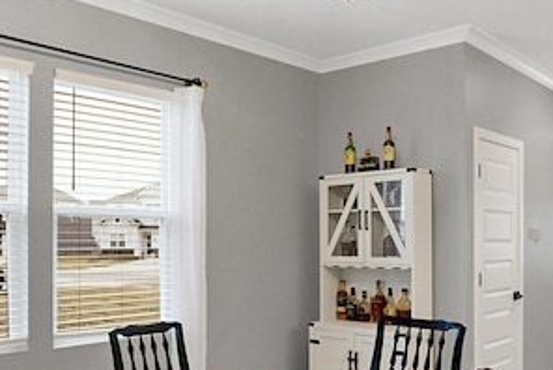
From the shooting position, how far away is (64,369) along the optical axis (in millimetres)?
3212

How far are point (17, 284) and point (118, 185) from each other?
0.82m

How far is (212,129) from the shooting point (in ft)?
13.5

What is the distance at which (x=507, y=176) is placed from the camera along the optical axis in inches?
192

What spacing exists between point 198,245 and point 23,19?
154cm

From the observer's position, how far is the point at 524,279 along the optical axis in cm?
502

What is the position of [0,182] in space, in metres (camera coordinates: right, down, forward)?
(-1.38, -0.01, 3.08)

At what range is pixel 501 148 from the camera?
480 cm

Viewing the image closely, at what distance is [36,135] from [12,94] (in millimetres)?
230

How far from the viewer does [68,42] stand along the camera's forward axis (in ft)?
11.1

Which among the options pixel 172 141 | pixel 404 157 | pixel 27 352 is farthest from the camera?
pixel 404 157

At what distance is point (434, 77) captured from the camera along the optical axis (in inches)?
175

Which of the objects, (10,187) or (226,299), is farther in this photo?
(226,299)

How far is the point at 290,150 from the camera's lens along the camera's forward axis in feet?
15.5

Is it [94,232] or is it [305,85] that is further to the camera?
[305,85]

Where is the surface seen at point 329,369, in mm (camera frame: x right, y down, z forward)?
(365, 1285, 4362)

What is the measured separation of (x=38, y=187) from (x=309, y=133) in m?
2.29

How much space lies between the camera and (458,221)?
430cm

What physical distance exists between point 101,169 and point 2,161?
570 millimetres

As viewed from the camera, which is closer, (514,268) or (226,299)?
(226,299)

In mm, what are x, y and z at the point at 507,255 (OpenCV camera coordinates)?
(1676, 530, 4804)

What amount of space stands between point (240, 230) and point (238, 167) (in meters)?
0.42

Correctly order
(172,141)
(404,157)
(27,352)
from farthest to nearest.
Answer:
(404,157) → (172,141) → (27,352)
